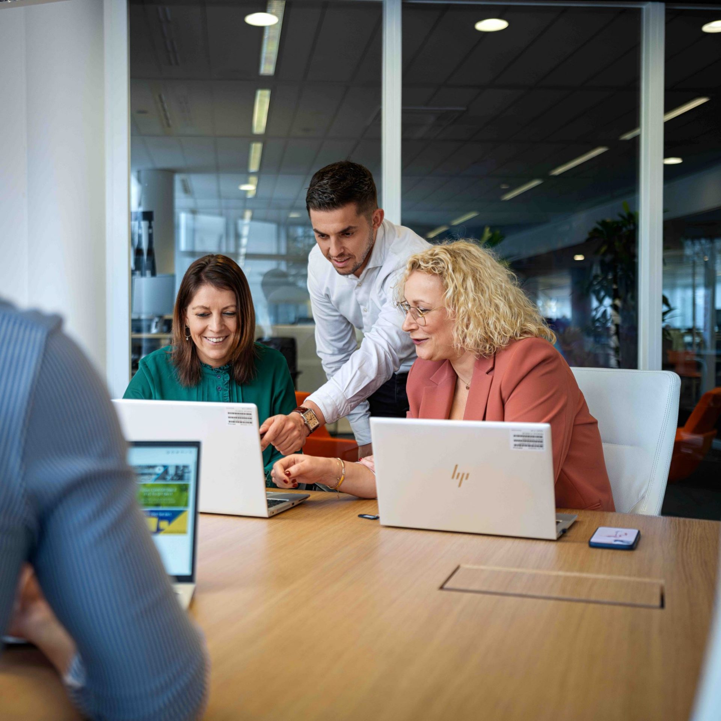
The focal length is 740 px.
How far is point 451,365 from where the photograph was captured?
88.3 inches

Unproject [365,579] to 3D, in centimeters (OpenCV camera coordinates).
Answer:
(1, 39, 133)

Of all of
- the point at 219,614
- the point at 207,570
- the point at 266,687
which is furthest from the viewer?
the point at 207,570

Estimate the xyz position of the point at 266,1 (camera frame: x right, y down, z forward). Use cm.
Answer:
(-51, -194, 401)

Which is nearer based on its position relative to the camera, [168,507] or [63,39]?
[168,507]

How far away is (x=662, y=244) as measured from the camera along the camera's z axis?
4.23 meters

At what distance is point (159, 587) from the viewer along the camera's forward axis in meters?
0.67

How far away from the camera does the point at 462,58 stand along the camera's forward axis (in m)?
4.14

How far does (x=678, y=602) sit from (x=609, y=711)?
1.35 ft

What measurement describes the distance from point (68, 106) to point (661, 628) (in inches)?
146

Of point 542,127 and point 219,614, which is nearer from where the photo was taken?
point 219,614

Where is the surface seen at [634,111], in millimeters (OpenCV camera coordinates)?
(1557, -1418, 4219)

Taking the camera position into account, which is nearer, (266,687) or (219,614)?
(266,687)

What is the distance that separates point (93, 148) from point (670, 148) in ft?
10.5

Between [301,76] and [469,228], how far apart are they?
125 centimetres

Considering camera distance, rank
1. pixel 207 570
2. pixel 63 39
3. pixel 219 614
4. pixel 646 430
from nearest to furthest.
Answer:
pixel 219 614
pixel 207 570
pixel 646 430
pixel 63 39

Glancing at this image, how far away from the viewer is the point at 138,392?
2.55 m

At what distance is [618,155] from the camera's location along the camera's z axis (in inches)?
167

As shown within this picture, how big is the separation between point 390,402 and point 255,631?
2015 millimetres

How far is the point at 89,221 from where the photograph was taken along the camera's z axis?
3910mm

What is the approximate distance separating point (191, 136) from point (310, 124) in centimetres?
66

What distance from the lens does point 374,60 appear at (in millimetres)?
4129

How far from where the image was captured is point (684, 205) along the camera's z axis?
4230mm
